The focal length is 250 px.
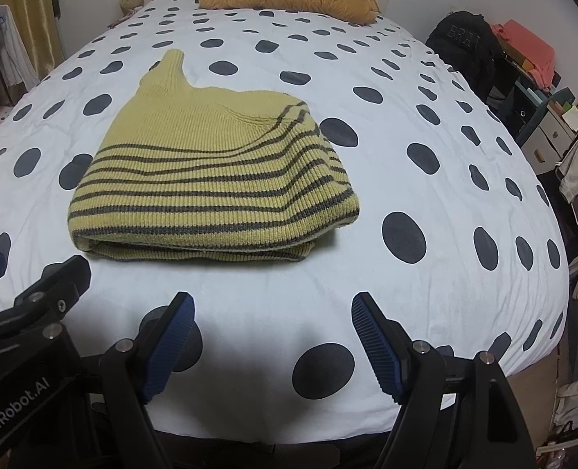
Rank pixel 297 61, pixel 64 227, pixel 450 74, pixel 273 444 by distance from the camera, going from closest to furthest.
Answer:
pixel 273 444 < pixel 64 227 < pixel 297 61 < pixel 450 74

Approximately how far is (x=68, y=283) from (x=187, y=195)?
0.385 feet

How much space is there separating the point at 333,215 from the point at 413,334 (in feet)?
0.494

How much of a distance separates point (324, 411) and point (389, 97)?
20.86 inches

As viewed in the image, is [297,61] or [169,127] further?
[297,61]

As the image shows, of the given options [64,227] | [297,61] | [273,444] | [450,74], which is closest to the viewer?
[273,444]

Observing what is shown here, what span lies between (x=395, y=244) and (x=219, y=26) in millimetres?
811

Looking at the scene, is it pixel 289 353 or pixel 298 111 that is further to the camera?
pixel 298 111

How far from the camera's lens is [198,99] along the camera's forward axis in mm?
261

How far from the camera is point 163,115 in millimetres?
224

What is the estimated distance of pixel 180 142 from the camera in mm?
218

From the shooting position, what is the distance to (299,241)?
0.190 meters

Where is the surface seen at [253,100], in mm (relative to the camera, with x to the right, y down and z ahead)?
(-41, -164, 275)

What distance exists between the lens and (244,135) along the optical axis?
240 mm

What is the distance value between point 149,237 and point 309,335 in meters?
0.155

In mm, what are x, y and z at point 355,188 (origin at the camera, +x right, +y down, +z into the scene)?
(81, -54, 292)

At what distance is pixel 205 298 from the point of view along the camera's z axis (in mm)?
207

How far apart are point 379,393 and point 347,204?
17.9 centimetres

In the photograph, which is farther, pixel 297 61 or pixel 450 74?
pixel 450 74

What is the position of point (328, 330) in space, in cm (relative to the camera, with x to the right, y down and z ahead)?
(3.6, 8.6, 21.1)

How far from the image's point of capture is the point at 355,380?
195 millimetres

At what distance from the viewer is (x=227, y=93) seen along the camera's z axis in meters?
0.293

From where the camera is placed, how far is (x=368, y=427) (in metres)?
0.180
